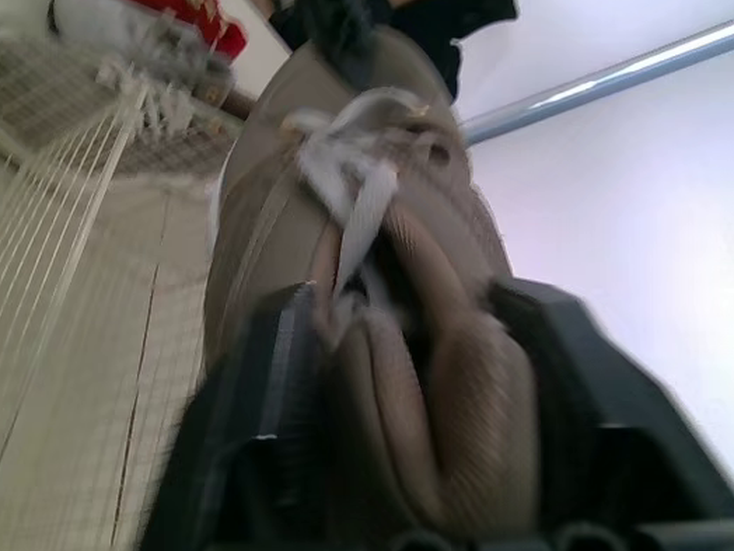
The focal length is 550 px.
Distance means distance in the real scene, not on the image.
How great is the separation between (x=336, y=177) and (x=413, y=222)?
0.063 ft

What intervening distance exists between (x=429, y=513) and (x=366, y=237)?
0.052 meters

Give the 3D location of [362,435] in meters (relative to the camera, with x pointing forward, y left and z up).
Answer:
(0.069, 0.001, -0.020)

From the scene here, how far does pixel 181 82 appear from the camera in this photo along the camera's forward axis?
44.9 cm

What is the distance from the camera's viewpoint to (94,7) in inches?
17.78

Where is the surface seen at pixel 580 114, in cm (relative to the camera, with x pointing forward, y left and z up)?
(104.5, -40.5, 30.7)

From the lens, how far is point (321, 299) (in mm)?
92

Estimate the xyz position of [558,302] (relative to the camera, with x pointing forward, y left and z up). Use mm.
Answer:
(78, -27, -4)

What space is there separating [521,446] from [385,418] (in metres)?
0.017

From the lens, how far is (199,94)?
45.3 centimetres

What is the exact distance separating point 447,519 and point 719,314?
32.59 inches

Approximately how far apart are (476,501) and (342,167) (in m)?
0.071

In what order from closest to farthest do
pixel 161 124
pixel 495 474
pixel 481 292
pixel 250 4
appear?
pixel 495 474 → pixel 481 292 → pixel 161 124 → pixel 250 4

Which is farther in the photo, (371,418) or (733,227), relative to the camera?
(733,227)

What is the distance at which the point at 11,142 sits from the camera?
0.370 m

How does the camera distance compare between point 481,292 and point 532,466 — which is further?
point 481,292

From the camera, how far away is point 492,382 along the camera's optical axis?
68 mm

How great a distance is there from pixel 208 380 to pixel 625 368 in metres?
0.052

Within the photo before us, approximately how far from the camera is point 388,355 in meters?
0.075

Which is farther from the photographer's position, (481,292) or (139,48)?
(139,48)

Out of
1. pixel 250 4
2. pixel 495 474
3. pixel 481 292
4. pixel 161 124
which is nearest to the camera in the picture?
pixel 495 474

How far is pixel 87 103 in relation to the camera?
1.176 feet

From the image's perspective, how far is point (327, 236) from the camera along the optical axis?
102mm
